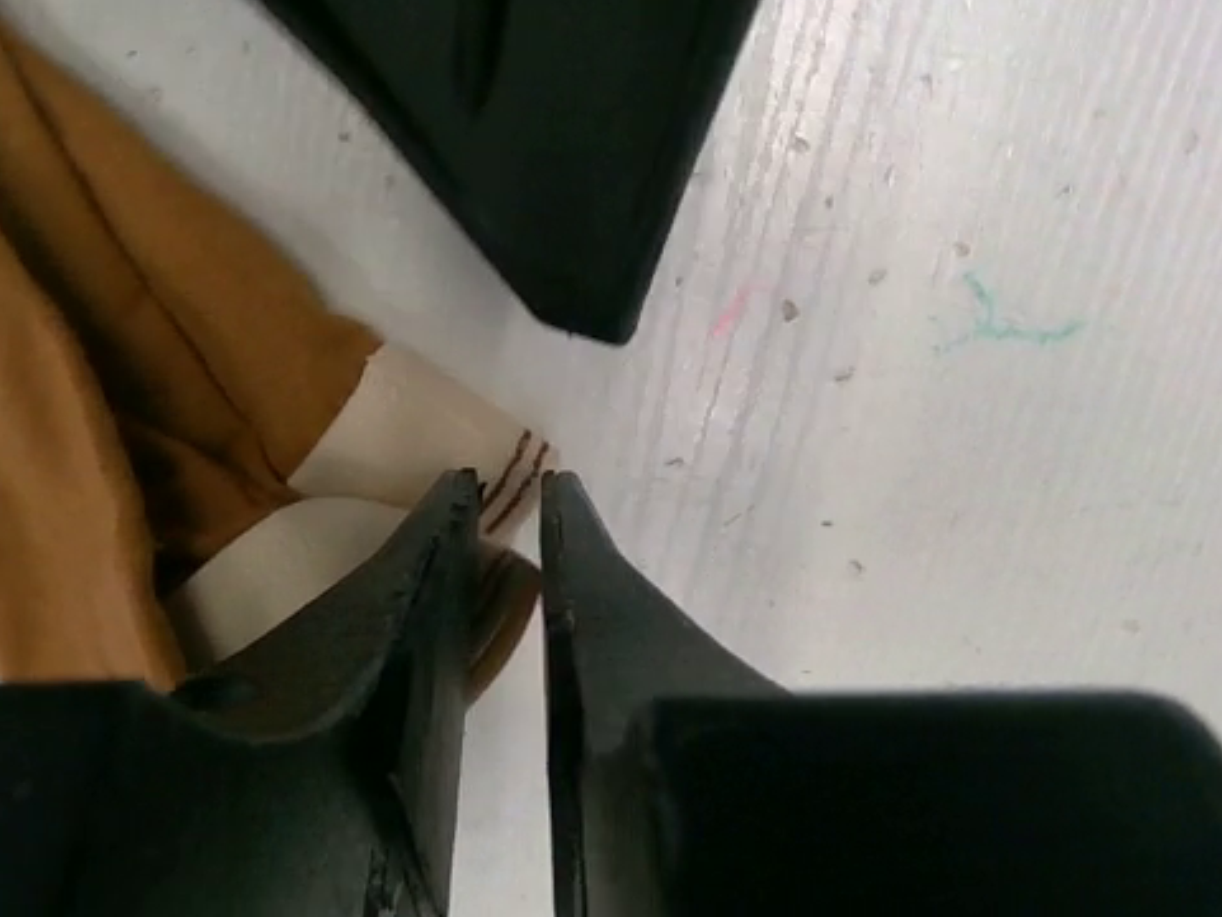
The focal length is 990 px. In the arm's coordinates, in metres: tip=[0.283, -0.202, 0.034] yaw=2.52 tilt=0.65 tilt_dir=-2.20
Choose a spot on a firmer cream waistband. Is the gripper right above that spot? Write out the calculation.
Firmer cream waistband: pixel (405, 438)
Where the gripper would land: (514, 468)
Offset right in the picture ≈ -0.017 m
Offset up in the picture ≈ 0.006 m
Picture right, in the arm's axes = (cos(yaw), sin(yaw)) = (cos(2.52), sin(2.52)) = (-0.813, 0.582)
Picture up, in the arm's axes = (-sin(yaw), cos(yaw)) = (-0.582, -0.813)
Move = offset right × picture right + offset up × picture up = -0.017 × (-0.813, 0.582) + 0.006 × (-0.582, -0.813) = (0.010, -0.015) m
Goal = tip + move = (0.283, -0.202) + (0.010, -0.015) = (0.293, -0.217) m
Length of the move = √(0.010² + (-0.015)²) = 0.018 m
Lined up (within 0.02 m)? 0.018 < 0.02, so yes
